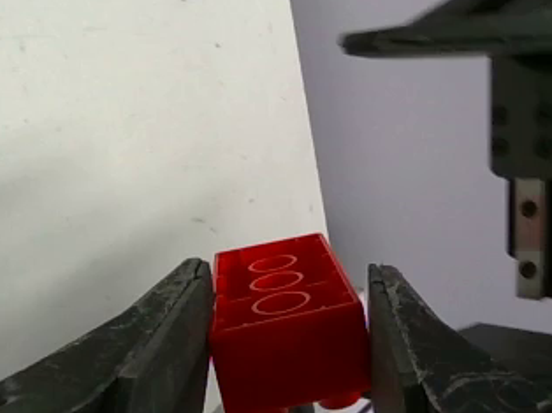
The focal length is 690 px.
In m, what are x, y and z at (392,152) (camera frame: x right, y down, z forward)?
(0.128, -0.059, 0.745)

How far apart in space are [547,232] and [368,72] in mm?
536

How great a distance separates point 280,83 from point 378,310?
551mm

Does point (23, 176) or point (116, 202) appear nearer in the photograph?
point (23, 176)

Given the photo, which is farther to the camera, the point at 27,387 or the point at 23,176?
the point at 23,176

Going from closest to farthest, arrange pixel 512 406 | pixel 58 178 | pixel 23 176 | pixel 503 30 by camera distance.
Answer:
pixel 512 406 → pixel 503 30 → pixel 23 176 → pixel 58 178

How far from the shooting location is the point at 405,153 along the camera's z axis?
0.741 m

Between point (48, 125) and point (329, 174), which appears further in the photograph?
point (329, 174)

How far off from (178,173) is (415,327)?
0.406m

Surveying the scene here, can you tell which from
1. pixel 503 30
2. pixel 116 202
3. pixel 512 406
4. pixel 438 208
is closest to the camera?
pixel 512 406

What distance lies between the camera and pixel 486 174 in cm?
71.6

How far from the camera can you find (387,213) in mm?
771

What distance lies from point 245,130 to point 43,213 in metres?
0.238

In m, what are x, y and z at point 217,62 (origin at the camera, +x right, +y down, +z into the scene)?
(-0.046, -0.113, 0.547)

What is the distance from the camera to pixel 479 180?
0.720m

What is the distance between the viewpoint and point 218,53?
1.804 ft

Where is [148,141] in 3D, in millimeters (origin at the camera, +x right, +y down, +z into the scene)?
(-84, -43, 465)

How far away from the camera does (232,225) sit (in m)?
0.562

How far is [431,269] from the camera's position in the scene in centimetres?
77.4

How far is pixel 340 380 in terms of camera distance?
0.134 metres

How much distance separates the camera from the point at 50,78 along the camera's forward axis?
387 mm

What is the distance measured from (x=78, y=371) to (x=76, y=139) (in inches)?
13.18

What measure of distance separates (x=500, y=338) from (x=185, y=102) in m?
0.352
